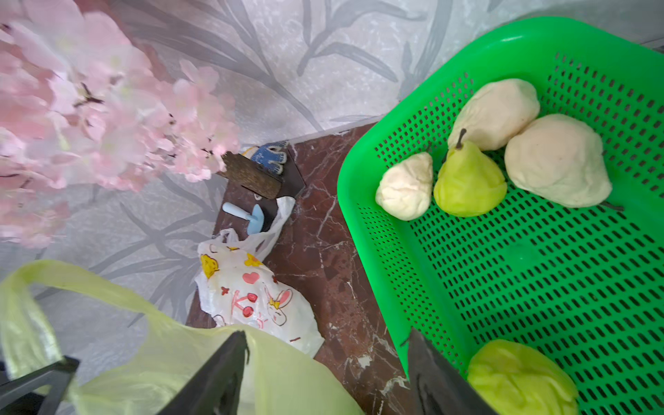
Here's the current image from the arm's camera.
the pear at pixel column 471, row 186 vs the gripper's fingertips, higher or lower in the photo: higher
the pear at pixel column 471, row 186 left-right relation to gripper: right
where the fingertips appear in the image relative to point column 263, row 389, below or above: above
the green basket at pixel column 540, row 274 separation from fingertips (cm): 26.0
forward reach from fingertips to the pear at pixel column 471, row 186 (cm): 17.0
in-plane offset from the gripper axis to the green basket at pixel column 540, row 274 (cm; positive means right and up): (21.8, -7.3)
